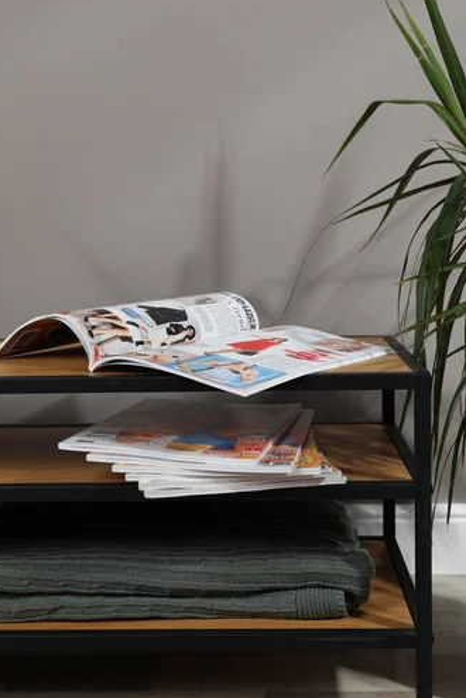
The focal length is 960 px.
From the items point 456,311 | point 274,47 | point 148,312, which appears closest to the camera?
point 456,311

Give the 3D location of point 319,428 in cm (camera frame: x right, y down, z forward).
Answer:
(14, 13, 160)

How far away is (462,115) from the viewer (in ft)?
4.38

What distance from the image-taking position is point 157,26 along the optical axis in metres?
1.73

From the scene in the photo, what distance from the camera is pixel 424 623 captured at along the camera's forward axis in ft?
4.14

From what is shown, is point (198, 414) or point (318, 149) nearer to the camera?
point (198, 414)

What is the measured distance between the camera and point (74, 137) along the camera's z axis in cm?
176

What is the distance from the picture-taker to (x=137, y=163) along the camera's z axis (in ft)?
5.78

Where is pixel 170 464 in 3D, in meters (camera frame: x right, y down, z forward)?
(-0.08, 0.15, 1.22)

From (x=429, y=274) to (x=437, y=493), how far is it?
1.92 feet

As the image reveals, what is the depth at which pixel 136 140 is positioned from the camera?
1.76 metres

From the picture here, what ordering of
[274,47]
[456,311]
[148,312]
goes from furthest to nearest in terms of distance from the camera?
[274,47] → [148,312] → [456,311]

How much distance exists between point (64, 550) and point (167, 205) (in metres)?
0.70

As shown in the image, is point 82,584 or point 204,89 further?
point 204,89

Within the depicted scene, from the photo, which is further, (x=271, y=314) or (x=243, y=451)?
(x=271, y=314)

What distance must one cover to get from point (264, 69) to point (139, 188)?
0.31 metres

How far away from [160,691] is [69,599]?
23cm

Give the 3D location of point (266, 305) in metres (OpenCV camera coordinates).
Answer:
(0.06, -0.08, 1.79)

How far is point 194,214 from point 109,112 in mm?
239

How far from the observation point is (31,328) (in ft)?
4.45

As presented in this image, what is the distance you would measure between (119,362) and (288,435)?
0.91 feet

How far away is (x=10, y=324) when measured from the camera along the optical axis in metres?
1.81

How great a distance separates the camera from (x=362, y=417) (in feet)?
5.96
